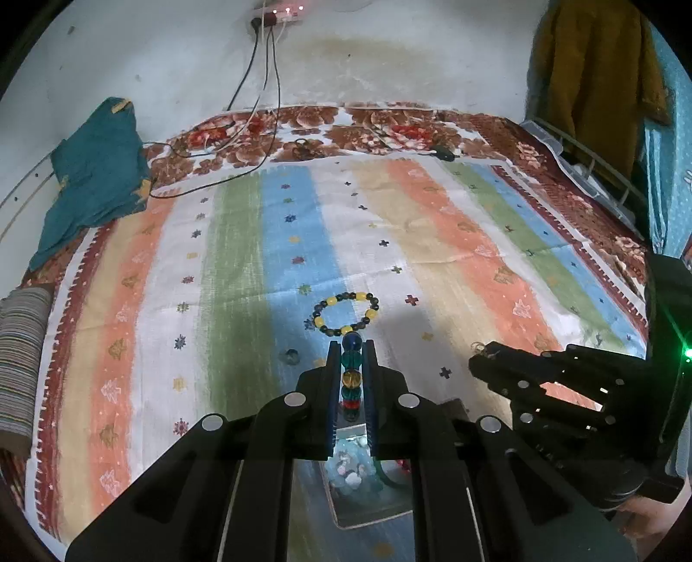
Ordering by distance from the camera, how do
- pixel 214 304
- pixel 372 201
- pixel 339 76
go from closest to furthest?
pixel 214 304 → pixel 372 201 → pixel 339 76

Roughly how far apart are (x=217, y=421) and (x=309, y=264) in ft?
1.165

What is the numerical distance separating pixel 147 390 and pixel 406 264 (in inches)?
16.70

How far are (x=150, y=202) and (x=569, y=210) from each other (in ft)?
4.133

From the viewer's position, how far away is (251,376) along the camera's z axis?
289 millimetres

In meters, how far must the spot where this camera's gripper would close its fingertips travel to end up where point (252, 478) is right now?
0.089

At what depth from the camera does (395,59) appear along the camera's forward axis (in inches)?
27.51

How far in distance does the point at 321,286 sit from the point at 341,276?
33 millimetres

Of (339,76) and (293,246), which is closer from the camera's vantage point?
(293,246)

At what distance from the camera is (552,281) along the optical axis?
42.4 cm

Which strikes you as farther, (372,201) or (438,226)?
(372,201)

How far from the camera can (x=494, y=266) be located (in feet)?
1.413

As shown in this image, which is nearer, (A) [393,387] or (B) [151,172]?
(A) [393,387]

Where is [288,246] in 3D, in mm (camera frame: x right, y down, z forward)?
(-104, -64, 433)

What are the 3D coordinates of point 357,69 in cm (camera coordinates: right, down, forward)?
(2.4, -76.1, 71.0)

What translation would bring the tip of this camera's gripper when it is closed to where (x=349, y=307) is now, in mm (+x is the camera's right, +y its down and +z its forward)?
(-2, -5, 231)

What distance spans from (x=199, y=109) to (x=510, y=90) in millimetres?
1311

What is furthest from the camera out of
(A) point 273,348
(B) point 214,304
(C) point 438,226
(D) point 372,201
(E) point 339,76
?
(E) point 339,76

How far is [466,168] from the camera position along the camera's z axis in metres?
0.695

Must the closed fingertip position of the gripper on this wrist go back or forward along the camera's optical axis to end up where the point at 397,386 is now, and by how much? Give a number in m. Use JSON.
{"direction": "back", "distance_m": 0.043}

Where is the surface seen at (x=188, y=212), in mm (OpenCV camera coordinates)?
(-351, -158, 485)

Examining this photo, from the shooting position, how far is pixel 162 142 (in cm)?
66.0

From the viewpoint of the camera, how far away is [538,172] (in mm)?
782

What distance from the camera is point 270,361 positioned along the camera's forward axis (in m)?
0.305

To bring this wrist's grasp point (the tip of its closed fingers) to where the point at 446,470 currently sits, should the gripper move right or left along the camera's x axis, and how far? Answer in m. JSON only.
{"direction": "right", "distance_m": 0.022}

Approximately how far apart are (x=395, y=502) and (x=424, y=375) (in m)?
0.158

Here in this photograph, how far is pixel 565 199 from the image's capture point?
0.678 metres
